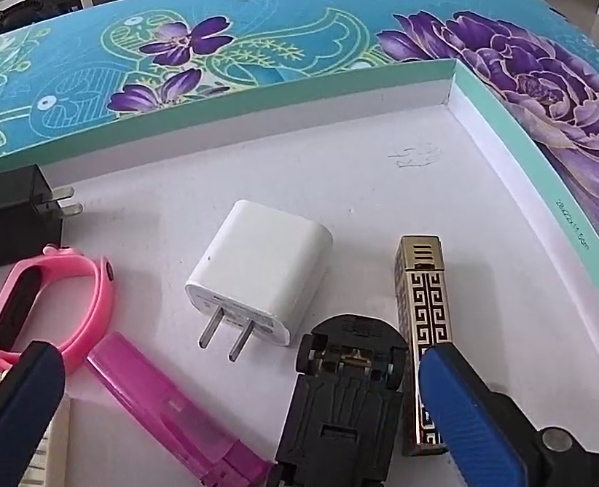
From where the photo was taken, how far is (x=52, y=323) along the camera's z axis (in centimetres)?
17.1

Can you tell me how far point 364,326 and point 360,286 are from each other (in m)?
0.04

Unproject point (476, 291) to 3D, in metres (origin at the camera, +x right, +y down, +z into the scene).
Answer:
(0.076, 0.021, 0.179)

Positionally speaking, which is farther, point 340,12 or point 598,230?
point 340,12

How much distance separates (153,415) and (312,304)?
0.246 ft

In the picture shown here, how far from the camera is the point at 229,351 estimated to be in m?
0.17

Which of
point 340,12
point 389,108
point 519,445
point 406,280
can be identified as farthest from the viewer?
point 340,12

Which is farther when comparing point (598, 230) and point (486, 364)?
point (598, 230)

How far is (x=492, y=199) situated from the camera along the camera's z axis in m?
0.21

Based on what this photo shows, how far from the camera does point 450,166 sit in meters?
0.22

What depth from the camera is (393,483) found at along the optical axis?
0.14 metres

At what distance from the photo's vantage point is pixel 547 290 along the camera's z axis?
0.583 feet

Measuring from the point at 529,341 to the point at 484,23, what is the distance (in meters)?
0.26

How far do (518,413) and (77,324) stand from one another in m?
0.17

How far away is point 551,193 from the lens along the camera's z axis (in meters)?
0.18

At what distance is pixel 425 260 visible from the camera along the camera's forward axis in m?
0.16

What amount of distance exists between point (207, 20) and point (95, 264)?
0.725 ft

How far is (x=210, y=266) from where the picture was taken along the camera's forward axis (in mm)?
158

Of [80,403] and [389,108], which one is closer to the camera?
[80,403]

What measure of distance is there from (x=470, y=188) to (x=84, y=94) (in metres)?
0.25

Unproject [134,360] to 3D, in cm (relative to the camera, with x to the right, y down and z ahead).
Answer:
(-6.1, 4.5, 15.5)

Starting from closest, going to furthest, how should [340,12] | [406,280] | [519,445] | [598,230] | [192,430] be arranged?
1. [519,445]
2. [192,430]
3. [406,280]
4. [598,230]
5. [340,12]

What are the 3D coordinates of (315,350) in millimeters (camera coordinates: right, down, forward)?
(6, 35, 142)
